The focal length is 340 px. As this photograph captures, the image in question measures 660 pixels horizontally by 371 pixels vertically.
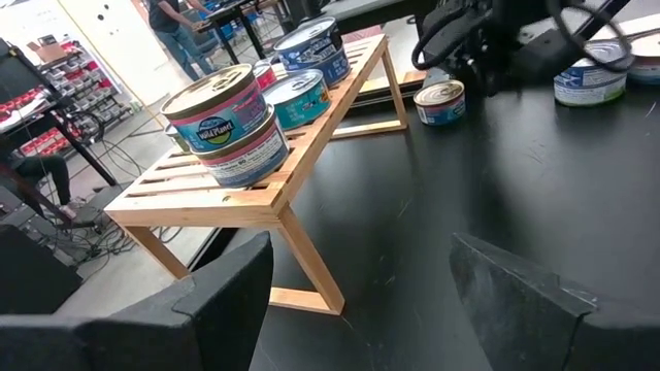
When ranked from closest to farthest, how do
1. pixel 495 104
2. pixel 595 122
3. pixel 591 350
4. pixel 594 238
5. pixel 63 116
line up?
pixel 591 350 < pixel 594 238 < pixel 595 122 < pixel 495 104 < pixel 63 116

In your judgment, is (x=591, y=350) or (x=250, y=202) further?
(x=250, y=202)

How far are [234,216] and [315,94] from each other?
0.156 meters

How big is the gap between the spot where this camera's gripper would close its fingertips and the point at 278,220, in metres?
0.177

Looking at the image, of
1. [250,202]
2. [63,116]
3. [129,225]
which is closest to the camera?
[250,202]

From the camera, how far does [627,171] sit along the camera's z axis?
1.197 ft

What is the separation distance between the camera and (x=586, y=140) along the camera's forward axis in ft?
1.385

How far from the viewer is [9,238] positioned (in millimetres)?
1991

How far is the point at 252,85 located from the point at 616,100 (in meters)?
0.496

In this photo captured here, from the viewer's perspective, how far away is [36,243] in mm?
2114

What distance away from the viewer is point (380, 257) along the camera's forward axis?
40.2cm

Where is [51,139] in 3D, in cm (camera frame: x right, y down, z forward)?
(-294.6, -51.1, 345.0)

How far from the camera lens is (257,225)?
0.292 m

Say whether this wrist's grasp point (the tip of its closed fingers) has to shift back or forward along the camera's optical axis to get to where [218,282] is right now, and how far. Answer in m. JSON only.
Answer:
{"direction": "back", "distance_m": 0.040}

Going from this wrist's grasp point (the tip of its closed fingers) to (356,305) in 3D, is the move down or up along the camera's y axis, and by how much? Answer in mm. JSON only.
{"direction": "down", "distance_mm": 108}

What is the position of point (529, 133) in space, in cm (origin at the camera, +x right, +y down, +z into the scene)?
(28.0, -7.9, 47.2)

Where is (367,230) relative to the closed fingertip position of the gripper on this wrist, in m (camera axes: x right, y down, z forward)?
(0.036, 0.037, 0.336)

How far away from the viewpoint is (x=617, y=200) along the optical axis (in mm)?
342

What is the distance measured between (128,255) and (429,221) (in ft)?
8.460

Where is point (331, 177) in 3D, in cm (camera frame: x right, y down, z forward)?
(-0.2, -1.8, 57.2)

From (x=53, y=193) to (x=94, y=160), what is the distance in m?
0.611

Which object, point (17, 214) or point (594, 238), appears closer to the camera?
point (594, 238)

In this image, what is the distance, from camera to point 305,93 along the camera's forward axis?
35.0 cm

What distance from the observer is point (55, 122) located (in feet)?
8.906

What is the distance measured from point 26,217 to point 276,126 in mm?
3005

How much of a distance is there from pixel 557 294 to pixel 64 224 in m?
3.728

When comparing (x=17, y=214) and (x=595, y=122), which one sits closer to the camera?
(x=595, y=122)
